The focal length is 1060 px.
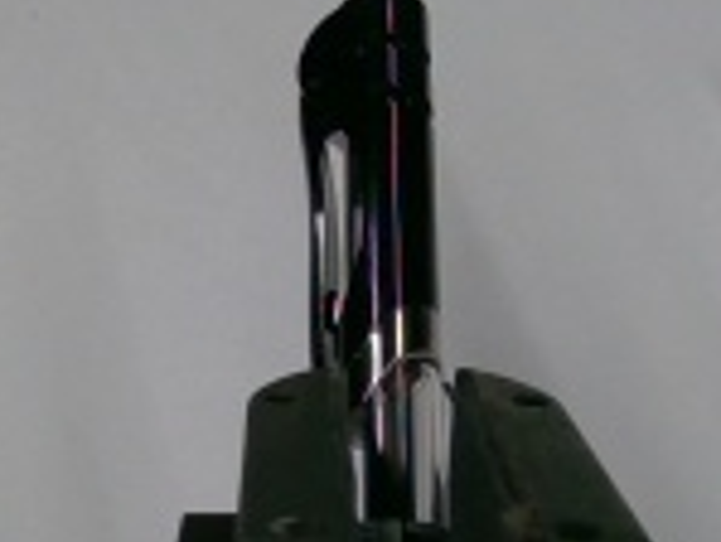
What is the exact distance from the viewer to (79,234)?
0.229 m

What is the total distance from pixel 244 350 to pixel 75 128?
7.1 cm

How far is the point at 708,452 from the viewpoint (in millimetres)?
207

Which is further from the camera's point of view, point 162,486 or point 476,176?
point 476,176

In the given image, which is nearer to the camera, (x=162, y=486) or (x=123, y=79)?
(x=162, y=486)

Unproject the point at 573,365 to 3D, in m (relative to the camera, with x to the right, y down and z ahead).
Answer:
(0.043, 0.020, 0.216)

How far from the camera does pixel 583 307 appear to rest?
0.731 feet

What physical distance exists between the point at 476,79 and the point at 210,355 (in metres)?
0.093

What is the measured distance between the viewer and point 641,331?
0.221m

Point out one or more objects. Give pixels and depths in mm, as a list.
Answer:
- black pen (370,205): 99 mm

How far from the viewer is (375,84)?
105 millimetres

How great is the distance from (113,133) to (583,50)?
11.2cm

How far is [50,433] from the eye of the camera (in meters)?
0.205

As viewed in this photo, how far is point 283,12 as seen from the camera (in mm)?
264

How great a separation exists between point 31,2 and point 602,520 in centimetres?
23.1

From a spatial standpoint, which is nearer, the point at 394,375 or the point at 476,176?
the point at 394,375

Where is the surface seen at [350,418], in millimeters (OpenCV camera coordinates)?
(-1, 13, 92)

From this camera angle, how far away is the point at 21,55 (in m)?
0.256
